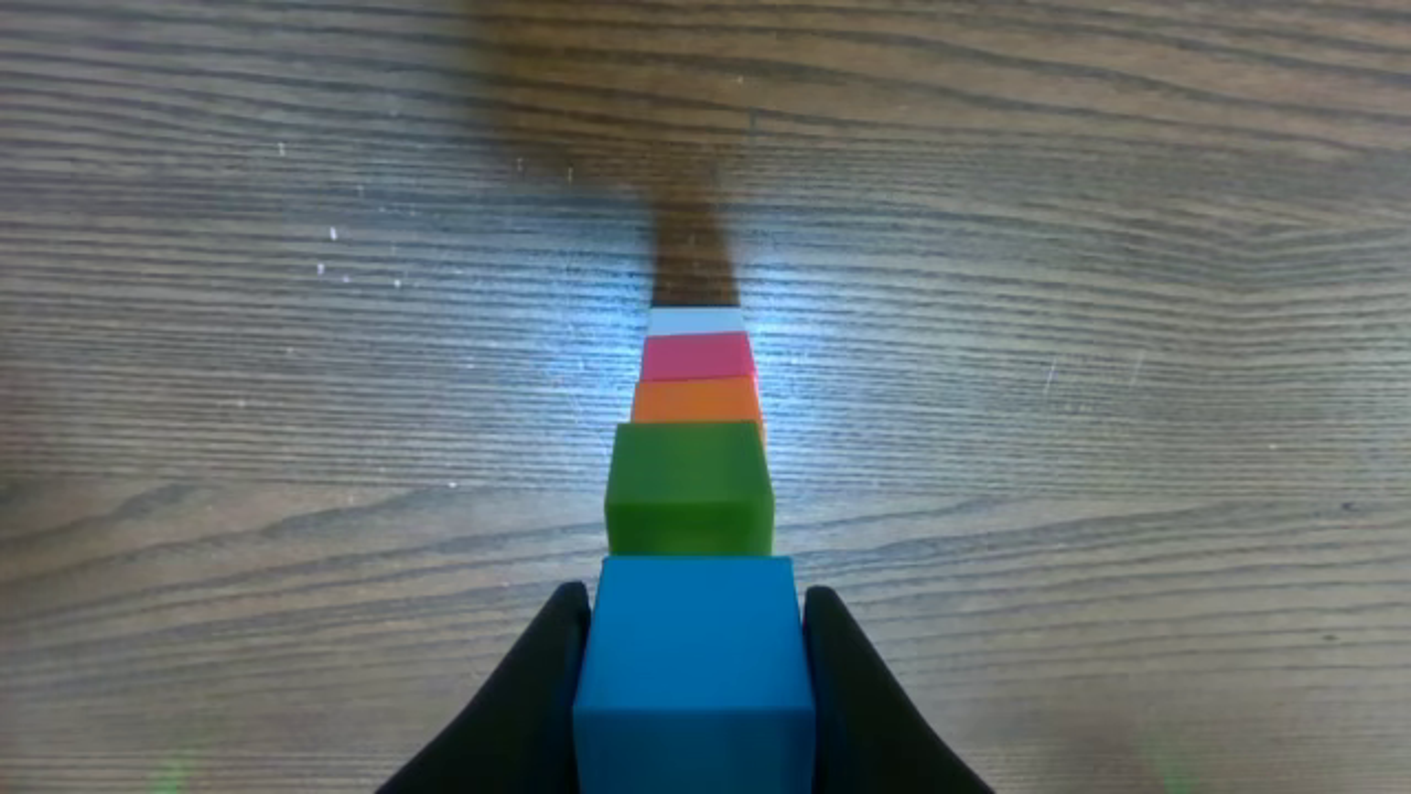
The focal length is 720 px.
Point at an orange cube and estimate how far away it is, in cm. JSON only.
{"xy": [722, 398], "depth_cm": 14.3}
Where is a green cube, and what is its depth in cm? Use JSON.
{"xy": [688, 481], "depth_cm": 11.1}
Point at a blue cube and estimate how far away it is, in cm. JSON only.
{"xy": [693, 706], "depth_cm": 7.3}
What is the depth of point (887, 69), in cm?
17.9
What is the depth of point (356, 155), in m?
0.184
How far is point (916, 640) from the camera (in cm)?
26.2
